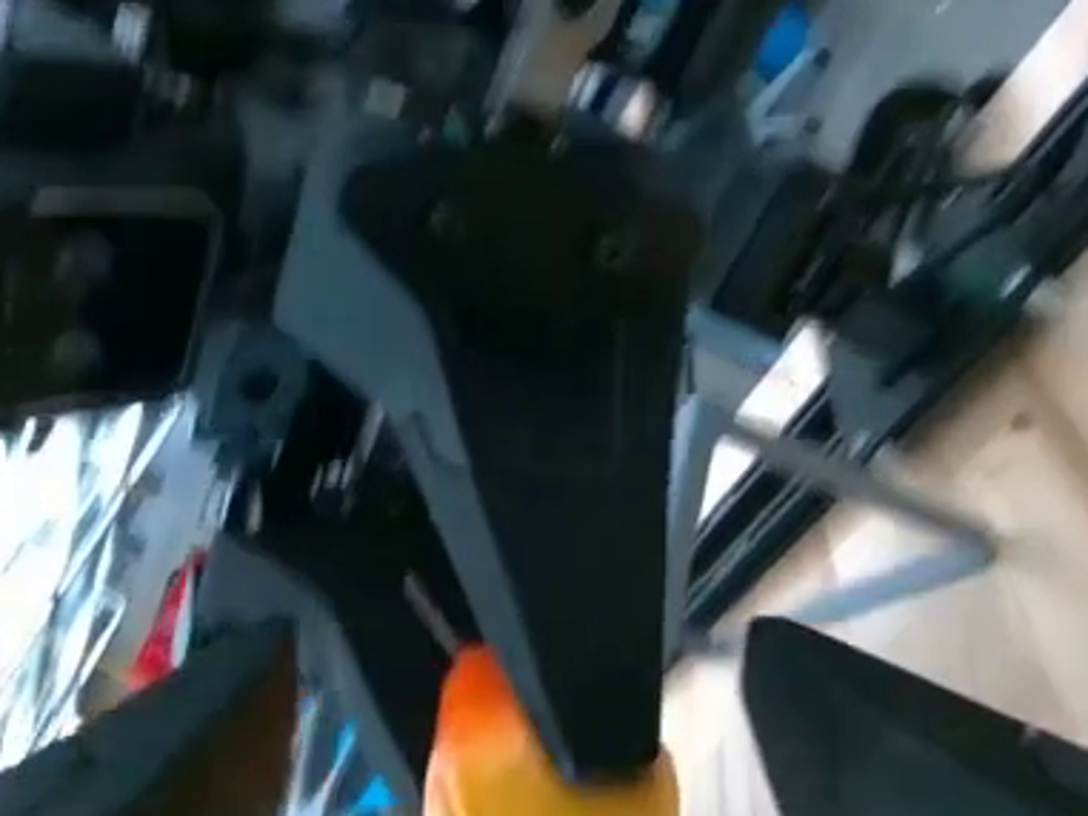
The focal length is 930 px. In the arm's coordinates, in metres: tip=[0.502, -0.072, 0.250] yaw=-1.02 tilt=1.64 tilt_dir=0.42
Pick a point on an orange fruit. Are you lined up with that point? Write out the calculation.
Orange fruit: pixel (541, 797)
Spot straight below the gripper: (530, 665)
Error right in the image ≈ -0.012 m
Error up in the image ≈ -0.006 m
Image right, in the arm's axes = (cos(yaw), sin(yaw)) = (cos(-1.02), sin(-1.02)) = (0.523, -0.852)
Image up, in the arm's axes = (-sin(yaw), cos(yaw)) = (0.852, 0.523)
Move = error right · image right + error up · image up = -0.012 · (0.523, -0.852) + (-0.006) · (0.852, 0.523) = (-0.011, 0.007) m
New position = tip + move = (0.502, -0.072) + (-0.011, 0.007) = (0.491, -0.065) m
Distance to move = √((-0.011)² + 0.007²) = 0.013 m
Lined up (within 0.02 m)? 0.013 < 0.02, so yes
